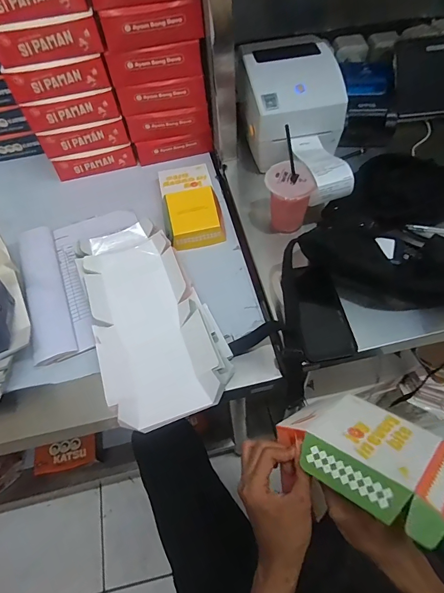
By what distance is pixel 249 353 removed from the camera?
61.8cm

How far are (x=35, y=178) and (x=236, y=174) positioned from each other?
471mm

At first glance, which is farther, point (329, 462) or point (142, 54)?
point (142, 54)

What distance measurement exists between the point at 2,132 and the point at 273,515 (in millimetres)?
964

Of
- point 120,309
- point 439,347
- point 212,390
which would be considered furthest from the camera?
point 439,347

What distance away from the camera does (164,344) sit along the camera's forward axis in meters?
0.597

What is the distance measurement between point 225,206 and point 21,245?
414mm

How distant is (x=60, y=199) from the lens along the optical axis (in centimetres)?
86.2

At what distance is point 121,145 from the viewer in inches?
32.96

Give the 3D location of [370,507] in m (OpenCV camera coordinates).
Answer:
(0.134, 0.190, 0.339)

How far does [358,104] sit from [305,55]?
6.29 inches

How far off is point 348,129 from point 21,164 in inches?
30.38

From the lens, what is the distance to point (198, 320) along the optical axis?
589 millimetres

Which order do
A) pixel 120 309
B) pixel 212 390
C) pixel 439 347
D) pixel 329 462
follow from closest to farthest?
pixel 329 462
pixel 212 390
pixel 120 309
pixel 439 347

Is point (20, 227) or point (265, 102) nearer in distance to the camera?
point (265, 102)

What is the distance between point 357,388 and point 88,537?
0.964 meters

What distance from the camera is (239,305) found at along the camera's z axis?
0.657 metres

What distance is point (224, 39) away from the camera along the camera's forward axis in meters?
0.640

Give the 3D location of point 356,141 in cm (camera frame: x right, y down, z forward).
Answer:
(30.2, -34.9, 84.6)

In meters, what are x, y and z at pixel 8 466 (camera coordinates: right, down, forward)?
(-0.623, 0.495, 1.097)

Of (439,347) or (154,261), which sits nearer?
(154,261)

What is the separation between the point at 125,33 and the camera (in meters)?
0.659

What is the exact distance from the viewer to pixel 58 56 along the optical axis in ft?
2.188
